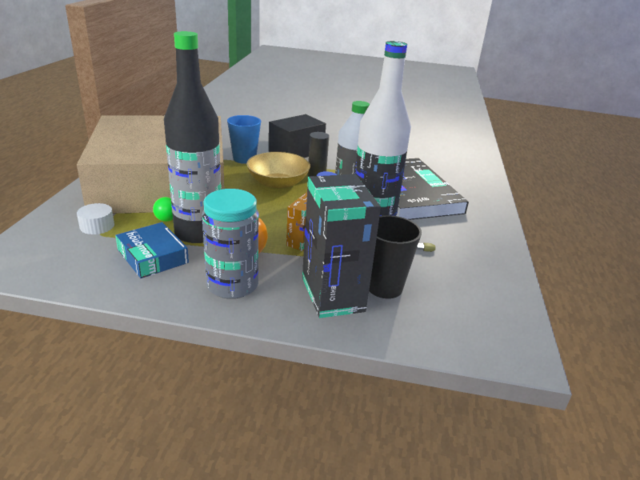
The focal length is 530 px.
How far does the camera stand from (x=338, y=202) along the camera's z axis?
61.9 cm

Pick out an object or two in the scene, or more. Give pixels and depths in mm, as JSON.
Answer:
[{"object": "cylinder", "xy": [318, 153], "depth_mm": 1011}, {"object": "jar", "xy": [230, 242], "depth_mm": 653}, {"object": "box", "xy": [339, 243], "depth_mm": 629}]

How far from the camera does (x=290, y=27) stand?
1.998 m

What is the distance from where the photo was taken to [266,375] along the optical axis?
1437mm

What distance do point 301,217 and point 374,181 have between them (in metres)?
0.124

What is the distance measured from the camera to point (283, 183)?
0.964 metres

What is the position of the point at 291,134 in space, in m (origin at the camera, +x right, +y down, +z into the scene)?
(-0.058, -0.216, 1.075)

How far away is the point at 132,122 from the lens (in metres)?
0.994

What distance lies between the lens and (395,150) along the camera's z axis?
30.38 inches

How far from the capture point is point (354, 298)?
0.682 m

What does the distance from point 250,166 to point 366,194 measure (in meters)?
0.416

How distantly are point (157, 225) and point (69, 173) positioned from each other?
1857 mm

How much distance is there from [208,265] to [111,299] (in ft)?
0.444

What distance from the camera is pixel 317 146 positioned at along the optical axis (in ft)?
3.296

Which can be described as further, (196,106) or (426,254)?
(426,254)

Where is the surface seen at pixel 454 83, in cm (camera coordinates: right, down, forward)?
(44.1, -51.5, 173.6)

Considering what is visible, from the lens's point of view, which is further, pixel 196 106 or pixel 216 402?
pixel 216 402

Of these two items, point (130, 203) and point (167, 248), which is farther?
point (130, 203)
